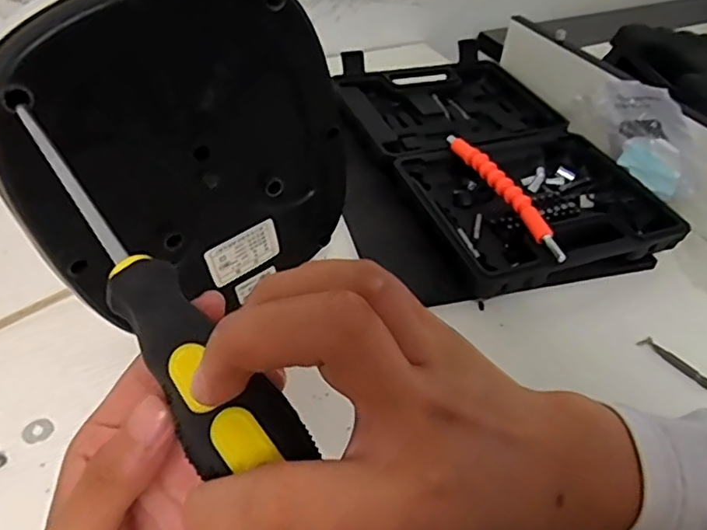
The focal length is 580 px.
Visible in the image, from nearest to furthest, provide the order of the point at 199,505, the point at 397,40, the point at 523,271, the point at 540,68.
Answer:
the point at 199,505 → the point at 523,271 → the point at 540,68 → the point at 397,40

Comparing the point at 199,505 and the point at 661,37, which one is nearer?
the point at 199,505

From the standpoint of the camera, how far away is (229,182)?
1.156ft

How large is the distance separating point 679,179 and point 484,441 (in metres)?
0.429

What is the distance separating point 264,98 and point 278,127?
0.076ft

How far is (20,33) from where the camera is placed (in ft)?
0.862

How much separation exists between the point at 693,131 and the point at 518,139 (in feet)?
0.514

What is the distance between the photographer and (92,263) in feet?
1.083

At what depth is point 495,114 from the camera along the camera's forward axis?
632 mm

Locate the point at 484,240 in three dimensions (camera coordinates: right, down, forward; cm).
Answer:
(10.4, -2.0, 45.6)

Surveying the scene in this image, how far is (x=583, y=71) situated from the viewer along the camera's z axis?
0.583m

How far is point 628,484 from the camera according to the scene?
0.205m

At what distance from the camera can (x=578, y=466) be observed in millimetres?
197

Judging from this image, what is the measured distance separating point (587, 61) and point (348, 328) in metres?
0.553

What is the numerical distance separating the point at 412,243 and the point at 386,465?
350 millimetres

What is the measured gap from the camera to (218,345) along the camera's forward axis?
0.460ft

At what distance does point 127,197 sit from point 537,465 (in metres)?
0.247

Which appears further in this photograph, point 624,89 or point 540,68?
point 540,68

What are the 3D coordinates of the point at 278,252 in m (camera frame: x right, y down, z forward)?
(-0.052, -0.009, 0.413)

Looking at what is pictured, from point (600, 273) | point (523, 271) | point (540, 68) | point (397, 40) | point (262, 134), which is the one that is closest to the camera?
point (262, 134)

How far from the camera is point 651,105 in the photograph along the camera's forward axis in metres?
0.514

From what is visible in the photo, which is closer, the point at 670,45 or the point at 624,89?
the point at 624,89

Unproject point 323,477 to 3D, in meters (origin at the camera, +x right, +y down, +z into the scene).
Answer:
(-0.007, 0.051, 0.140)
